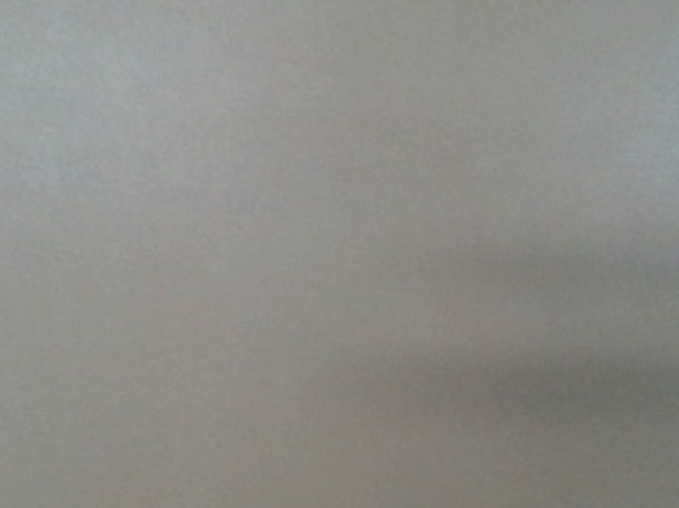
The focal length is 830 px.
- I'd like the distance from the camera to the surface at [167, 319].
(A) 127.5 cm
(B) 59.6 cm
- B
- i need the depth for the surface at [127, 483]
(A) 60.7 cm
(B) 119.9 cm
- A
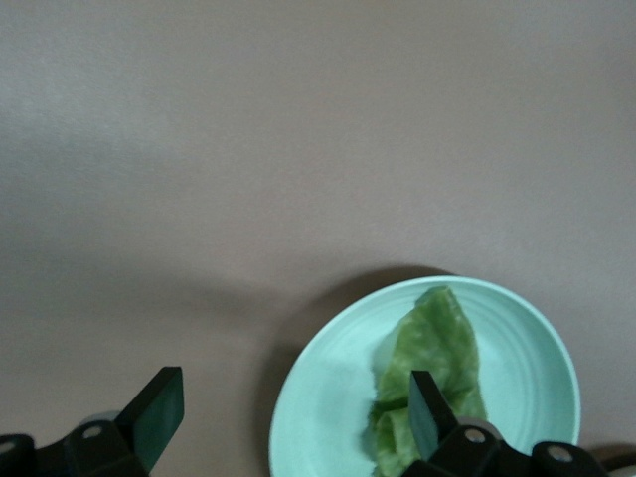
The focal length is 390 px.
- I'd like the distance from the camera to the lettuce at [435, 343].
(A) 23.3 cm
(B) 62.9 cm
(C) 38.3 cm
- A
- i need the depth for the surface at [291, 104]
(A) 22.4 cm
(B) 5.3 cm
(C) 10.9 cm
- A
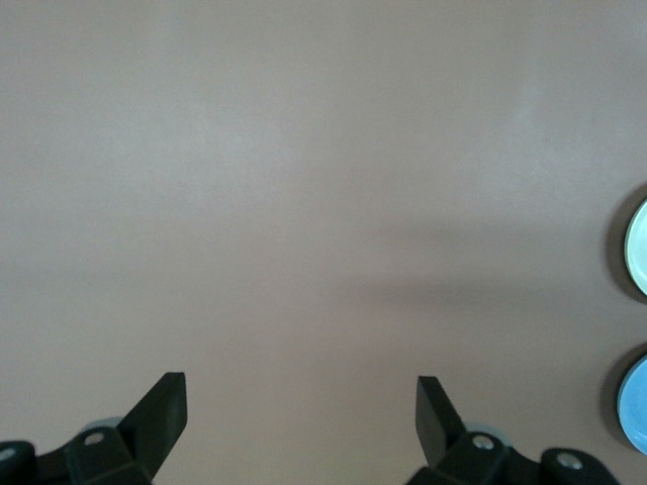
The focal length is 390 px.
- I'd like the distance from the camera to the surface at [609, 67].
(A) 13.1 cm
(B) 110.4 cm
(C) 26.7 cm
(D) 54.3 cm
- D
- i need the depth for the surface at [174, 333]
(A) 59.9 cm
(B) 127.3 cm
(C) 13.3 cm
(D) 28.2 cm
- A
